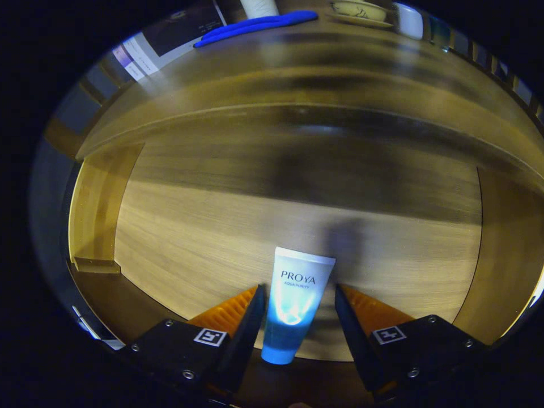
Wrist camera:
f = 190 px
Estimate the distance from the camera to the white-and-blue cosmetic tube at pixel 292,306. 5.1in
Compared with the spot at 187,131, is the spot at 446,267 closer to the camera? yep
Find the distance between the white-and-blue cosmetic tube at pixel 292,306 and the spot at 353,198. 4.8in
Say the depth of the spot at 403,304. 4.5in
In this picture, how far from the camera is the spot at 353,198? 6.1in
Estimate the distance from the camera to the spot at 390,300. 4.8in
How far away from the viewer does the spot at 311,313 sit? 5.1in
